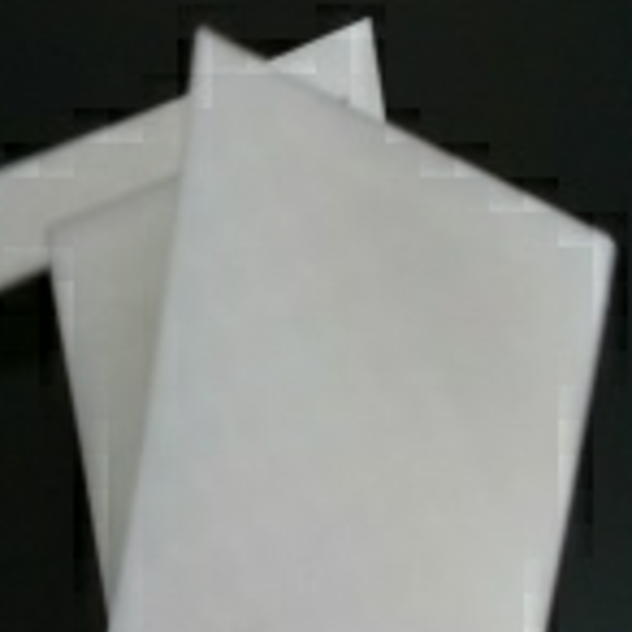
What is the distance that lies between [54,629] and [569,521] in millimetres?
205

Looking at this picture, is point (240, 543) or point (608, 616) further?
point (608, 616)

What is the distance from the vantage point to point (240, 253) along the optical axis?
3.70 inches

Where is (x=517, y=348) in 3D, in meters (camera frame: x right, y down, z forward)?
(0.028, 0.003, 0.097)

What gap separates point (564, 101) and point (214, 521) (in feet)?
0.714

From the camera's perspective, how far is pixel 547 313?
97mm

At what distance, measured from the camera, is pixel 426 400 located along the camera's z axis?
96 mm

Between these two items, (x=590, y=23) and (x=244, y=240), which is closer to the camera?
(x=244, y=240)

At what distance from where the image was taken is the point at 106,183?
22.6 centimetres

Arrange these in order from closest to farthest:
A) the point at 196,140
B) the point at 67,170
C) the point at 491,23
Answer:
the point at 196,140
the point at 67,170
the point at 491,23

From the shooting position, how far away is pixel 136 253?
12.3 centimetres

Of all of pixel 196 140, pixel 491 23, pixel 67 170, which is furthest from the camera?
pixel 491 23

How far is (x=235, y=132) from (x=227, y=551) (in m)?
0.033

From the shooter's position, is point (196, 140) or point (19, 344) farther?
point (19, 344)

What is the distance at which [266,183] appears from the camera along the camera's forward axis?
94 mm

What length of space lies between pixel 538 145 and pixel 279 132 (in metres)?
0.201

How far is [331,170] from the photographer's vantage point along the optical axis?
0.094 meters

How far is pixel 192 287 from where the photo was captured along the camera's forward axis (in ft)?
0.308

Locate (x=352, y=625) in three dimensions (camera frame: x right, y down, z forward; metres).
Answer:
(0.005, 0.025, 0.097)

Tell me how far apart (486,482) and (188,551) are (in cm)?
4.3

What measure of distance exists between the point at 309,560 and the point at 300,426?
11 millimetres

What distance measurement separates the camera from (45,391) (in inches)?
10.03

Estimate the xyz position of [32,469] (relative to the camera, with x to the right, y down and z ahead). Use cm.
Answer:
(-10.8, 3.3, 25.5)
